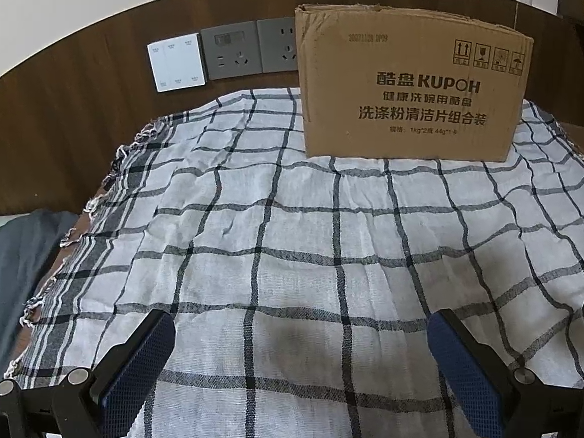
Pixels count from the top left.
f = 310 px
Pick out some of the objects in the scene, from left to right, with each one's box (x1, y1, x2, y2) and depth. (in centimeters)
1. white switch panel: [148, 34, 206, 92]; 39.8 cm
2. gray power socket: [200, 21, 262, 80]; 39.4 cm
3. gray power socket: [257, 17, 298, 73]; 38.3 cm
4. cardboard box: [296, 5, 533, 161]; 24.5 cm

